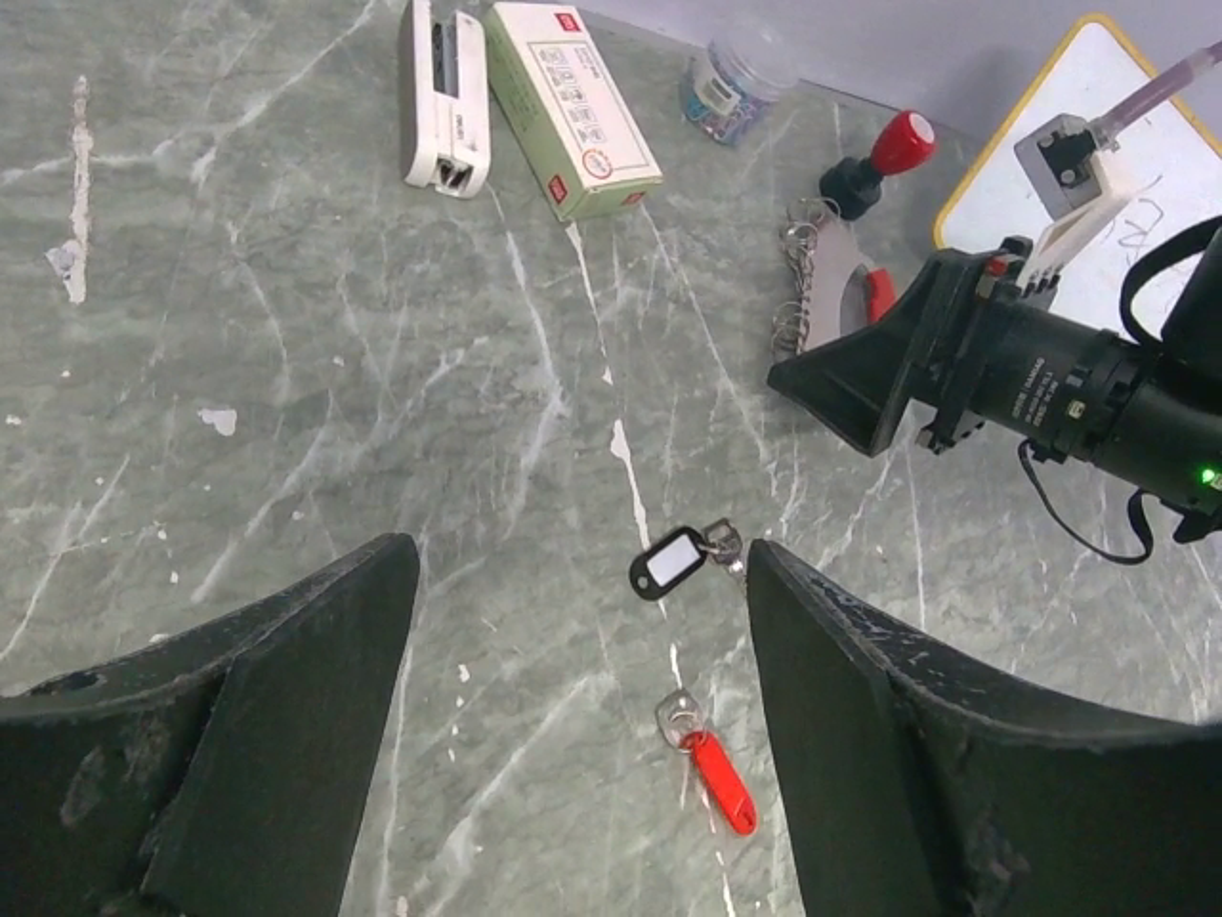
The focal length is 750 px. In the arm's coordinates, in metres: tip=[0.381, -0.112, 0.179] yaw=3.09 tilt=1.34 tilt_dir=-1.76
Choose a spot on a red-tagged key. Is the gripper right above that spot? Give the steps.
Red-tagged key: at (716, 778)
Going straight down, the gripper lands at: (398, 674)
Error right in the image ≈ 0.143 m
Error up in the image ≈ -0.034 m
Image right, in the arm's axes = (cos(yaw), sin(yaw)) = (cos(3.09), sin(3.09)) = (-0.999, 0.052)
Image up, in the arm's axes = (-sin(yaw), cos(yaw)) = (-0.052, -0.999)
Move = error right × image right + error up × image up = 0.143 × (-0.999, 0.052) + (-0.034) × (-0.052, -0.999) = (-0.141, 0.041) m
New position = tip + move = (0.381, -0.112) + (-0.141, 0.041) = (0.240, -0.071) m
Distance to move = √((-0.141)² + 0.041²) = 0.147 m
Lined up (within 0.02 m)? 0.147 ≥ 0.02, so no
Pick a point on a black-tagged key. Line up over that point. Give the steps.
Black-tagged key: at (669, 562)
Going straight down, the gripper lands at: (398, 674)
Error right in the image ≈ 0.123 m
Error up in the image ≈ 0.062 m
Image right, in the arm's axes = (cos(yaw), sin(yaw)) = (cos(3.09), sin(3.09)) = (-0.999, 0.052)
Image up, in the arm's axes = (-sin(yaw), cos(yaw)) = (-0.052, -0.999)
Move = error right × image right + error up × image up = 0.123 × (-0.999, 0.052) + 0.062 × (-0.052, -0.999) = (-0.126, -0.056) m
New position = tip + move = (0.381, -0.112) + (-0.126, -0.056) = (0.255, -0.168) m
Distance to move = √((-0.126)² + (-0.056)²) = 0.138 m
Lined up to begin with (within 0.02 m)? 0.138 ≥ 0.02, so no
